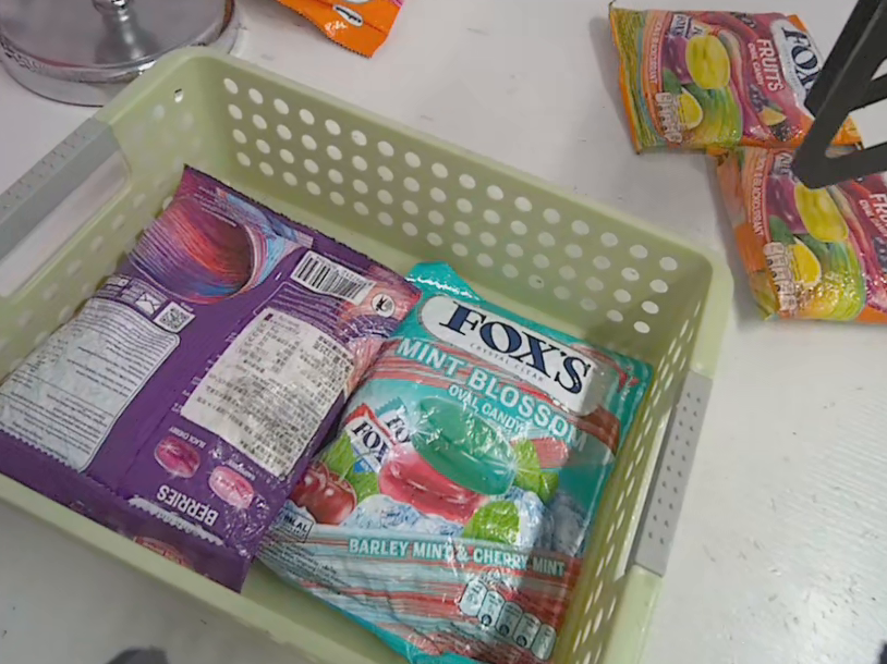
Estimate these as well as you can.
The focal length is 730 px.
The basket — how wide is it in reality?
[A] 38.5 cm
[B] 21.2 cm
B

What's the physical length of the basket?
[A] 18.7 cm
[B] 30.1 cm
B

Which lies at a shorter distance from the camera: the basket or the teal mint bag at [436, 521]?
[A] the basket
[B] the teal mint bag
B

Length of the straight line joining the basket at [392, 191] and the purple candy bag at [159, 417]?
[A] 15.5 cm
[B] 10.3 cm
A

